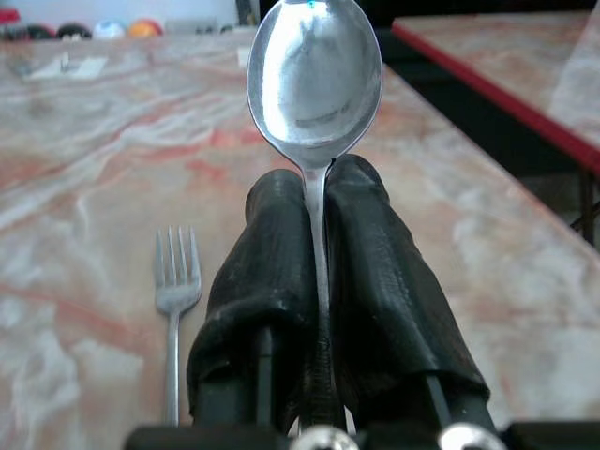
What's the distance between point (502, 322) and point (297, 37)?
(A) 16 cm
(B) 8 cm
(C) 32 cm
(A)
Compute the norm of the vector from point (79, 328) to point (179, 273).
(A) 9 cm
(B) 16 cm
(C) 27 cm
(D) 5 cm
(D)
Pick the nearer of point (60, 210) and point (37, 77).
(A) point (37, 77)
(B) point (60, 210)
(B)
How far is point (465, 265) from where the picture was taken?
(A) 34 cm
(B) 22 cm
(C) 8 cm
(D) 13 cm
(B)
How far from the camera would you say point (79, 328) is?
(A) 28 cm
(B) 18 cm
(B)
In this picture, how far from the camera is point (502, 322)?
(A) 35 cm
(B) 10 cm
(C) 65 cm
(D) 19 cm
(D)
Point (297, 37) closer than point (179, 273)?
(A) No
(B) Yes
(B)
